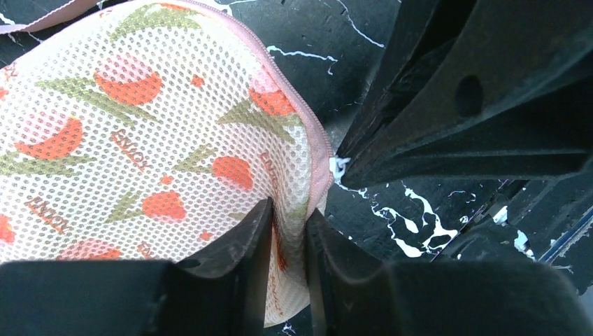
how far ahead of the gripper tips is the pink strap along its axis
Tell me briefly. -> Around 92 millimetres forward.
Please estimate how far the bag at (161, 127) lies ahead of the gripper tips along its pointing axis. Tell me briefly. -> About 21 millimetres.
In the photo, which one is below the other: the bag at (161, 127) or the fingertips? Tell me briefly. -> In the photo, the fingertips are below the bag at (161, 127).
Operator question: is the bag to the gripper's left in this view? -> yes
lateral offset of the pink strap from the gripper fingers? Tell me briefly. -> Should be 131 millimetres to the left.
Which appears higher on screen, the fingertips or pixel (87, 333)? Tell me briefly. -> In the picture, the fingertips appear higher than pixel (87, 333).
